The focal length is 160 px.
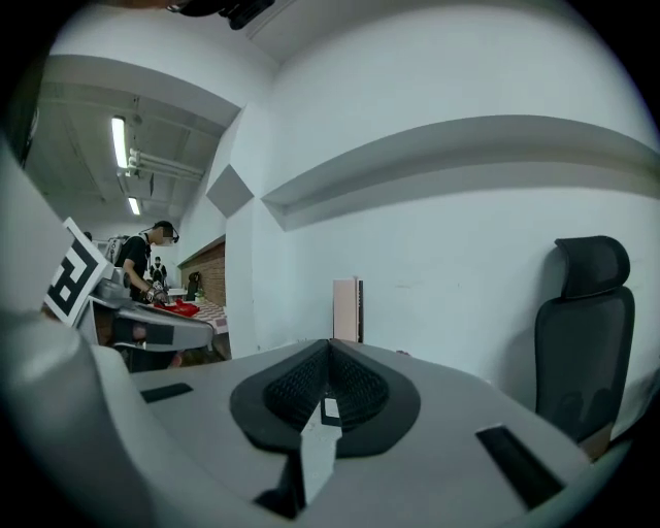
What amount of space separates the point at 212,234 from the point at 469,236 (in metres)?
1.800

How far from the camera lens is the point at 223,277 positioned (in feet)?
4.617

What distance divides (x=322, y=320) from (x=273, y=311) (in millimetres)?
255

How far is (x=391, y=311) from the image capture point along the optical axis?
0.500 m

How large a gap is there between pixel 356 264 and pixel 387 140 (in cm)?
43.4

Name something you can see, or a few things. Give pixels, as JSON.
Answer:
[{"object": "file holder", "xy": [360, 310]}]

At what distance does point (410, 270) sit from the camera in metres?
0.472

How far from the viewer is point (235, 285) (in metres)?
0.791

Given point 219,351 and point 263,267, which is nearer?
point 263,267

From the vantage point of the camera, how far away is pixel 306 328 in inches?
28.23

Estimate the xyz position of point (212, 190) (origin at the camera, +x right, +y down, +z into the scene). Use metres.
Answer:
(-0.692, -0.433, 0.763)

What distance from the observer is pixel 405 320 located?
18.49 inches

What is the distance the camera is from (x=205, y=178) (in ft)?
6.228

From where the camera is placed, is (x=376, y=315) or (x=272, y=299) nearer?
(x=376, y=315)

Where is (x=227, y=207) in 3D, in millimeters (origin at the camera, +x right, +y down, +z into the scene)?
(-629, -340, 846)

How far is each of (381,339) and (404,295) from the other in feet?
0.604

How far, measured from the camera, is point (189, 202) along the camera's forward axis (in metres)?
2.882

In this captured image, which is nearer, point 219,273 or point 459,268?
point 459,268
